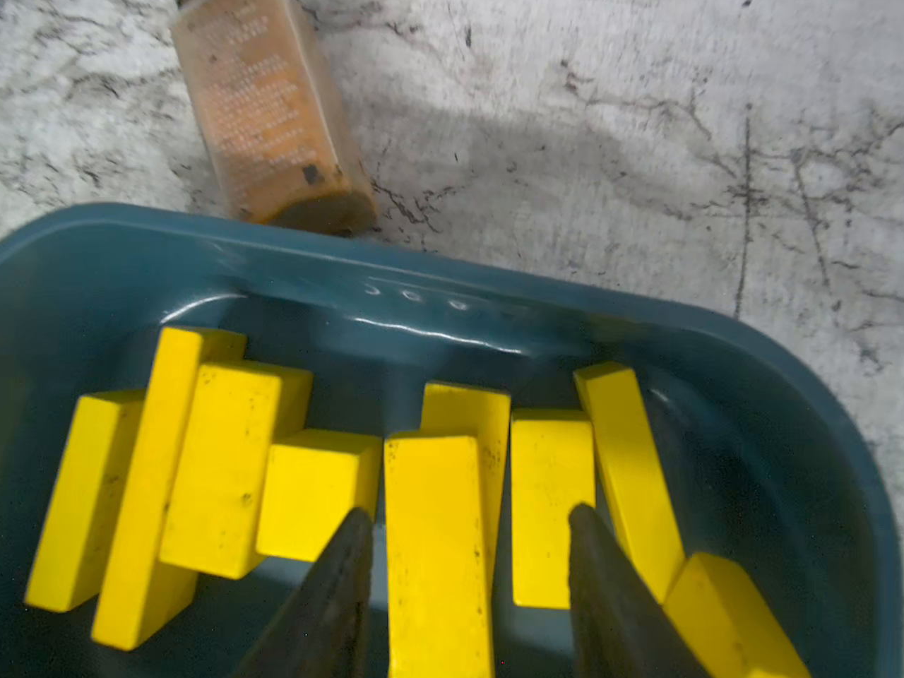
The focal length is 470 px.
1. Is the yellow bar seen at x=434, y=555 within 2 cm of the gripper's line of approach?
No.
2. to get to the teal bin seen at x=53, y=253, which way does the gripper go and how far on each axis
Answer in a sentence.
In the tool frame, the teal bin seen at x=53, y=253 is offset from the fingertips by 11.9 cm left, 3.1 cm up and 5.8 cm forward.
3. How far is the yellow bar seen at x=434, y=555 in front of your fingers, counting only the gripper's forward direction? Answer in a sentence.
For the fingertips to be even with the yellow bar seen at x=434, y=555, the arm must advance 2.2 cm.
